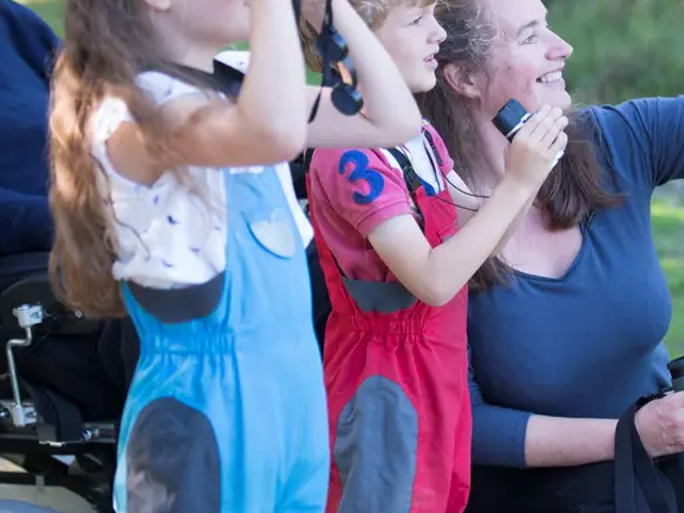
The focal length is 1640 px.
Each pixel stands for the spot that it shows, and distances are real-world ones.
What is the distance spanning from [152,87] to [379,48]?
357 millimetres

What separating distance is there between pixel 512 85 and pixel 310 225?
22.6 inches

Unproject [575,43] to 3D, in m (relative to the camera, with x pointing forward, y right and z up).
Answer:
(8.48, 1.21, 1.11)

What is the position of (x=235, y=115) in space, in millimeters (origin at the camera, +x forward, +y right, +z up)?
(2164, -141, 186)

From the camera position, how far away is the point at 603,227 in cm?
303

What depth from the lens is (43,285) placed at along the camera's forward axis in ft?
10.6

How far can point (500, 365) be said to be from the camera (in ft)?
9.77

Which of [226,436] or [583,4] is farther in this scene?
[583,4]

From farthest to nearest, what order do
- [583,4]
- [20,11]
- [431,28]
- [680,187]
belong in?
[583,4] → [680,187] → [20,11] → [431,28]

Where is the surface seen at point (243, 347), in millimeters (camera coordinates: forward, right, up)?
(2338, -140, -128)

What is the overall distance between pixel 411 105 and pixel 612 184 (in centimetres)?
73

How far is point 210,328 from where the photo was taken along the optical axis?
2337 mm

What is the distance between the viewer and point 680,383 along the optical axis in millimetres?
2864

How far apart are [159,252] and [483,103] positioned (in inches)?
37.1

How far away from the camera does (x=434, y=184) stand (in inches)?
112

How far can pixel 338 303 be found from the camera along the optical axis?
284 cm

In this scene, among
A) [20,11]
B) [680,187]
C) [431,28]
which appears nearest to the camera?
[431,28]

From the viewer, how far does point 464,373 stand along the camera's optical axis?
283 cm

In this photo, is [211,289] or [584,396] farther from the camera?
[584,396]

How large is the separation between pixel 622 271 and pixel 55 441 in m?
1.19

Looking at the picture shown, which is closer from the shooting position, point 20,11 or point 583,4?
point 20,11

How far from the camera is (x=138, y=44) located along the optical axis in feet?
7.56

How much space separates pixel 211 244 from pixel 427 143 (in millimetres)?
701
